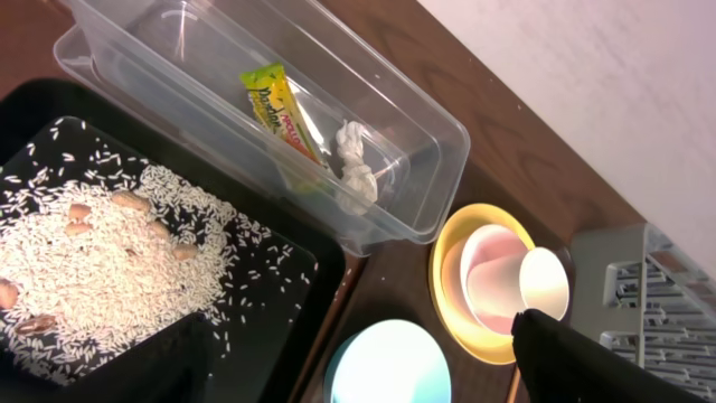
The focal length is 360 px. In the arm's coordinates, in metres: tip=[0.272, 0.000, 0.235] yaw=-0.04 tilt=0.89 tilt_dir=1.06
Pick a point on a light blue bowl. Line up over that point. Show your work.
Light blue bowl: at (388, 364)
Spot straight below the gripper: (214, 320)
Gap right in the image ≈ 0.162 m
Gap up in the image ≈ -0.039 m
Image right, in the arm's axes = (cos(yaw), sin(yaw)) = (cos(-0.04), sin(-0.04)) = (0.999, -0.040)
Image up, in the arm's axes = (-sin(yaw), cos(yaw)) = (0.040, 0.999)
Move = gap right × image right + gap up × image up = 0.162 × (0.999, -0.040) + (-0.039) × (0.040, 0.999) = (0.160, -0.045) m
Target = tip + move = (0.272, 0.000) + (0.160, -0.045) = (0.432, -0.045) m
Length of the move = √(0.160² + (-0.045)²) = 0.166 m
Already lined up (within 0.02 m)? 0.166 ≥ 0.02, so no
